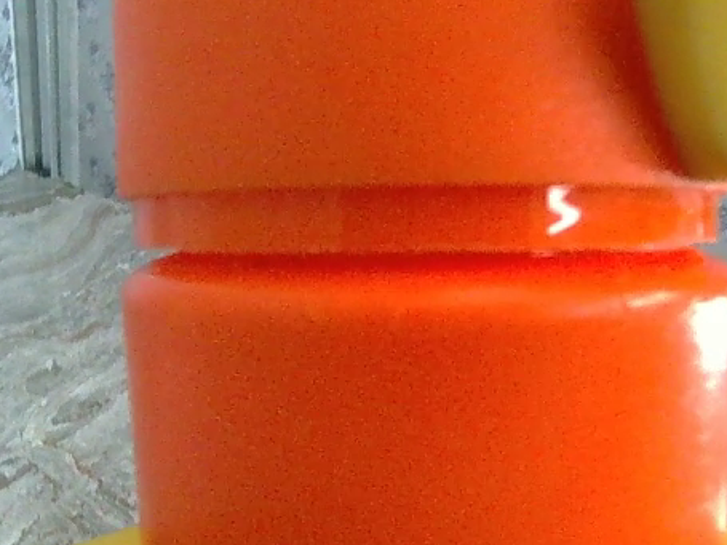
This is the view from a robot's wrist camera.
Quick one: depth of pixel (48, 50) (centimeters)?
=> around 67.6 centimeters
What is the true 3D distance from pixel (39, 465) to pixel (8, 314) (centimeters)?
=> around 15.5 centimeters
What depth does the camera see pixel (64, 346) at (centimeters)?
=> around 50.5 centimeters
Who's closer to the camera, pixel (26, 243) or pixel (211, 529)?
=> pixel (211, 529)
Could you tell me how far apart pixel (19, 138) and pixel (211, 529) really are (centimeters)?
=> around 77.0 centimeters
Identify the one closer to the camera: pixel (19, 138) or pixel (8, 314).
=> pixel (8, 314)
